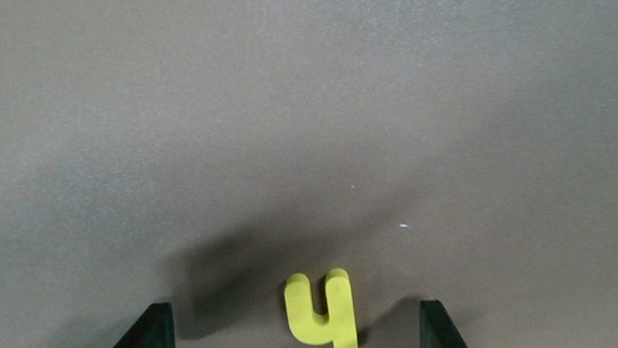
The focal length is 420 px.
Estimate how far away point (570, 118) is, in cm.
14.6
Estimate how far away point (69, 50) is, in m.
0.140
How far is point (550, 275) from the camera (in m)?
0.156
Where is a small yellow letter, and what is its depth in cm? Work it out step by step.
Location: (333, 326)
Opposite edges: (290, 323), (353, 315)
Apparent size = √((353 - 290)² + (323 - 315)²) = 64 px
True size ≈ 2.3 cm
Depth = focal length · true size / apparent size = 420 · 2.3 / 64 = 15.1 cm
